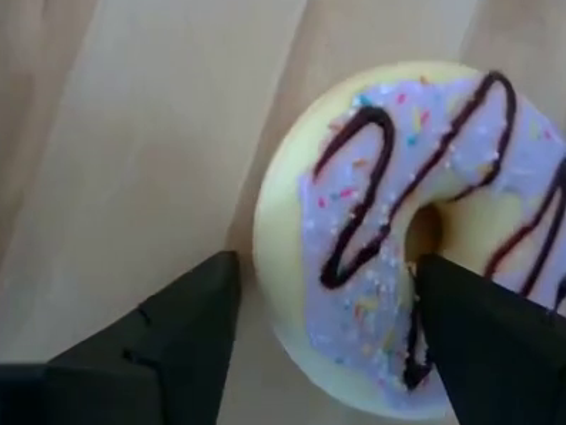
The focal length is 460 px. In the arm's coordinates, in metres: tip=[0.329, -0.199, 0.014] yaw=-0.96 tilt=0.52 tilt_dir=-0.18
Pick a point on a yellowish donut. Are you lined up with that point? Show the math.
Yellowish donut: at (421, 166)
Spot straight below the gripper: (330, 271)
Error right in the image: about 0.009 m
Error up in the image: about 0.023 m
Image right, in the arm's axes = (cos(yaw), sin(yaw)) = (cos(-0.96), sin(-0.96)) = (0.574, -0.819)
Image up, in the arm's axes = (-sin(yaw), cos(yaw)) = (0.819, 0.574)
Move = error right * image right + error up * image up = 0.009 * (0.574, -0.819) + 0.023 * (0.819, 0.574) = (0.024, 0.006) m
Target = tip + move = (0.329, -0.199) + (0.024, 0.006) = (0.353, -0.193) m
Length of the move = sqrt(0.024^2 + 0.006^2) = 0.025 m
Lined up (within 0.02 m)? 0.025 >= 0.02, so no
